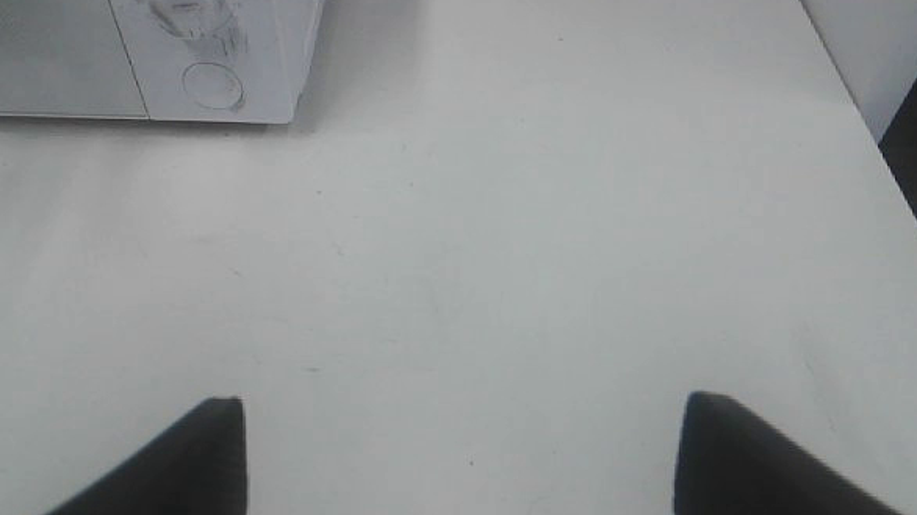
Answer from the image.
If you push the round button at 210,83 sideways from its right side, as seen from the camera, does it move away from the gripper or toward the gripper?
away from the gripper

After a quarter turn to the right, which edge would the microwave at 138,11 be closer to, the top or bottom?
top

